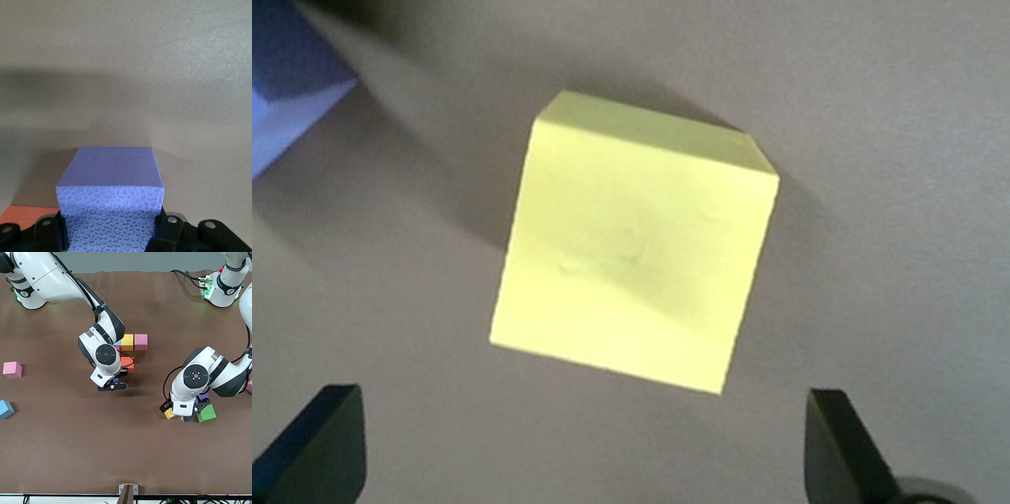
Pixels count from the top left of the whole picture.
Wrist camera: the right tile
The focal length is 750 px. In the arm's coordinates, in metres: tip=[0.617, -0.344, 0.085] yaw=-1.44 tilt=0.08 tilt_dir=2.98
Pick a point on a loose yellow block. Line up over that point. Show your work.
Loose yellow block: at (630, 242)
Where the gripper would land: (594, 366)
Offset right in the picture ≈ 0.010 m
Offset up in the picture ≈ 0.034 m
Picture right, in the arm's axes = (cos(yaw), sin(yaw)) = (cos(-1.44), sin(-1.44)) = (0.130, -0.991)
Picture up, in the arm's axes = (-sin(yaw), cos(yaw)) = (0.991, 0.130)
Move = offset right × picture right + offset up × picture up = 0.010 × (0.130, -0.991) + 0.034 × (0.991, 0.130) = (0.035, -0.005) m
Goal = tip + move = (0.617, -0.344) + (0.035, -0.005) = (0.652, -0.349) m
Length of the move = √(0.035² + (-0.005)²) = 0.035 m
Lined up already (within 0.02 m)? 0.035 ≥ 0.02, so no
